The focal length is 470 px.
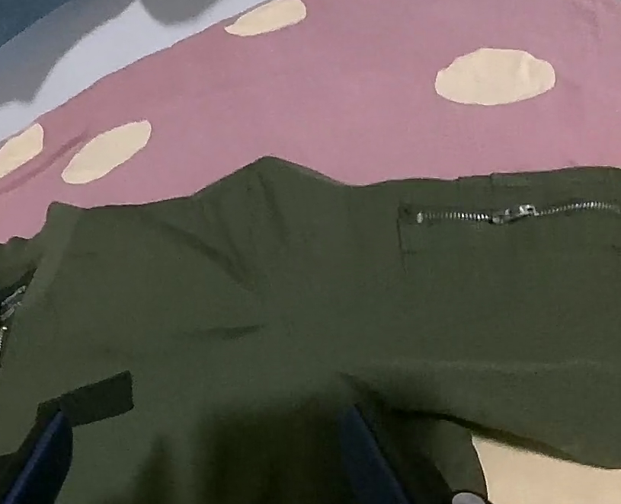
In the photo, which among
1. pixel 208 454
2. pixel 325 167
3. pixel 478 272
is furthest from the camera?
pixel 325 167

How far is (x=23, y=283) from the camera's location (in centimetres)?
32.2

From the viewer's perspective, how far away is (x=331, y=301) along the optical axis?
225mm

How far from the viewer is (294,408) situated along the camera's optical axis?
0.188m

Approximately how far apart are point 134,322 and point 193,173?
0.163 meters

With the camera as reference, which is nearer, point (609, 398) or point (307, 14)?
point (609, 398)

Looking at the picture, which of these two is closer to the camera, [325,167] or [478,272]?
[478,272]

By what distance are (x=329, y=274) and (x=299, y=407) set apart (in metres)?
0.073

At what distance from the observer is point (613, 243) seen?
0.672 feet

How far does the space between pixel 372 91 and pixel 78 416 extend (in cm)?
33.6

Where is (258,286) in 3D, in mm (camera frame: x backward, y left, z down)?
(-242, 27, 18)

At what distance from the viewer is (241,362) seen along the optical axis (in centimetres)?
21.2

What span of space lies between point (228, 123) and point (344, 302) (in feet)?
0.836

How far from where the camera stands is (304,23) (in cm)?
52.7

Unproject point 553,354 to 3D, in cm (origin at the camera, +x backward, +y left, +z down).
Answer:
(-17.1, -10.1, 3.8)

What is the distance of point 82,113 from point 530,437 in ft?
1.920

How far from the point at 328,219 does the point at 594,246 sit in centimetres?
14.6

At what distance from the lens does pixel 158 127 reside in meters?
0.449

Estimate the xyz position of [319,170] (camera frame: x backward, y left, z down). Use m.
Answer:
(-0.328, -0.007, -0.057)

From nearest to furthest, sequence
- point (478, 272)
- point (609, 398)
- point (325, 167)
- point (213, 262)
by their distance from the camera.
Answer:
point (609, 398)
point (478, 272)
point (213, 262)
point (325, 167)

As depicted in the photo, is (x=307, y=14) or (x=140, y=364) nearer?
(x=140, y=364)

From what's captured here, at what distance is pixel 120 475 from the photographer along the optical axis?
0.184 m

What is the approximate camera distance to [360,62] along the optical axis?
436 mm
